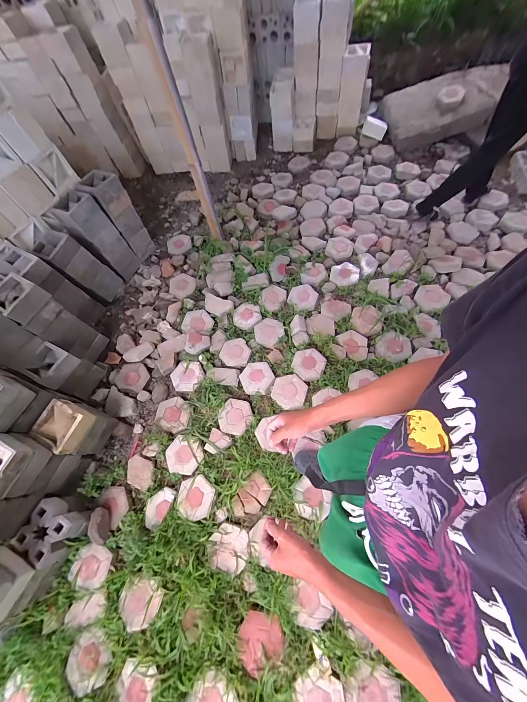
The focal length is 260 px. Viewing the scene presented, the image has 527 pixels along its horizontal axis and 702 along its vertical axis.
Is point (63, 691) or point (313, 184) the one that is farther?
point (313, 184)

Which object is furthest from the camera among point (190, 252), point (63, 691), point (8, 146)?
point (190, 252)

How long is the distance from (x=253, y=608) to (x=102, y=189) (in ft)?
7.647

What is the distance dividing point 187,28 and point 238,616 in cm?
317.5

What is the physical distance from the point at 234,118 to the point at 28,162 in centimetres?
149.0

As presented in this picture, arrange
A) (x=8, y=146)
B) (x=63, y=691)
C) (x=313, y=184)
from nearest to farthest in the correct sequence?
(x=63, y=691) → (x=8, y=146) → (x=313, y=184)

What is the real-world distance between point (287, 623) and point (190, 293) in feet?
6.173

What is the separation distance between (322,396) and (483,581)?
1.331 metres

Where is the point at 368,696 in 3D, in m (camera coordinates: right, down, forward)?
(0.386, 1.270, 0.957)

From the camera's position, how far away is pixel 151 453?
1.453 metres

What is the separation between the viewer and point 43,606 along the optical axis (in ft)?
3.839

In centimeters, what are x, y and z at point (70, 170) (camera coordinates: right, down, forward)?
(-112.5, -105.4, 151.7)

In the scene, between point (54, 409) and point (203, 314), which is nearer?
point (54, 409)

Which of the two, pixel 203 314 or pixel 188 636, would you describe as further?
pixel 203 314

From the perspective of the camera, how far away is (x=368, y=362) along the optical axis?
159.3 centimetres

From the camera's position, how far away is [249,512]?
1295 millimetres

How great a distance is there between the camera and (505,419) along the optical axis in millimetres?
195

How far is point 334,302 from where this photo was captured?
71.12 inches

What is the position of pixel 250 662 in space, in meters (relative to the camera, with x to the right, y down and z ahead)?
(-0.053, 1.237, 1.033)

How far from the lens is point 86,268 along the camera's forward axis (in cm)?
166.5

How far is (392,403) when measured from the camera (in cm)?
47.6

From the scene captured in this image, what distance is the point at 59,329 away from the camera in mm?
1420

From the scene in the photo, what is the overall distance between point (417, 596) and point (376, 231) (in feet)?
7.363
